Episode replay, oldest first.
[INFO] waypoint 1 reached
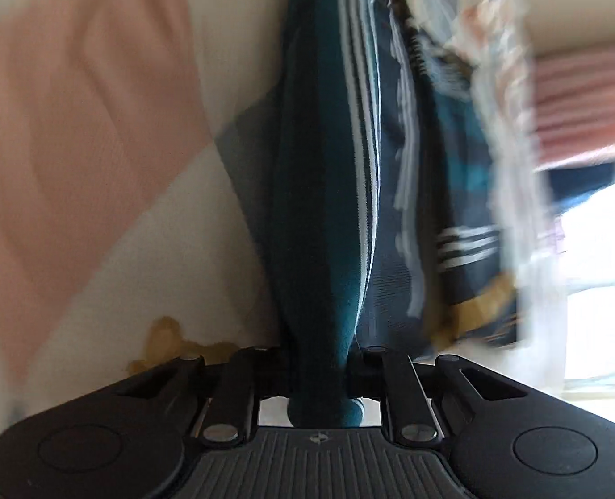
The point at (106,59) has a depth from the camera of 10.5 centimeters.
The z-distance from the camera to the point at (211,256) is 13.4 centimeters.
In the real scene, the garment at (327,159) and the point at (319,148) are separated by 0.6 centimeters, point to point.
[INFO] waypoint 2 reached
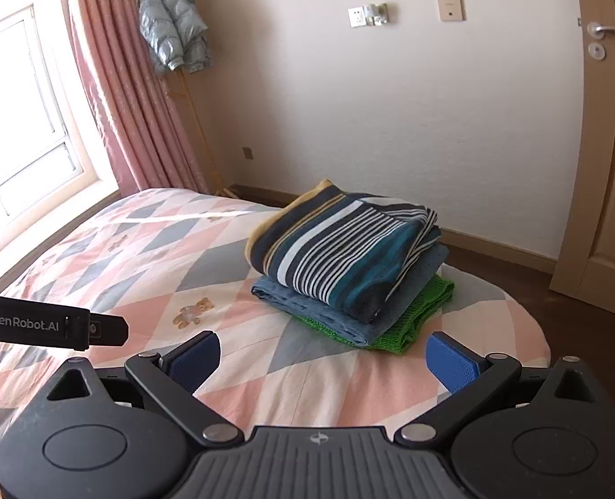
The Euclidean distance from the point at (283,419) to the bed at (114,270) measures 64.9 centimeters.
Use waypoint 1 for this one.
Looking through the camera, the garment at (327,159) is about 12.0 centimeters away.
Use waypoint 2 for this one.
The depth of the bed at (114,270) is 78.3 centimeters.
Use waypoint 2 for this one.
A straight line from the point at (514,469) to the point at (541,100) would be 125.5 centimeters long.
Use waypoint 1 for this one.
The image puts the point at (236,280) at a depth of 14.1 centimeters.
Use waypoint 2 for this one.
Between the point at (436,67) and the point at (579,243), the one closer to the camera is the point at (579,243).
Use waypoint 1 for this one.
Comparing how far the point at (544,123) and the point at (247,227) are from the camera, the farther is the point at (544,123).
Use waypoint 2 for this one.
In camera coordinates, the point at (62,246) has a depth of 105.2 centimeters.
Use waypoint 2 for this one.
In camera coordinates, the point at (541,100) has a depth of 85.5 centimeters.
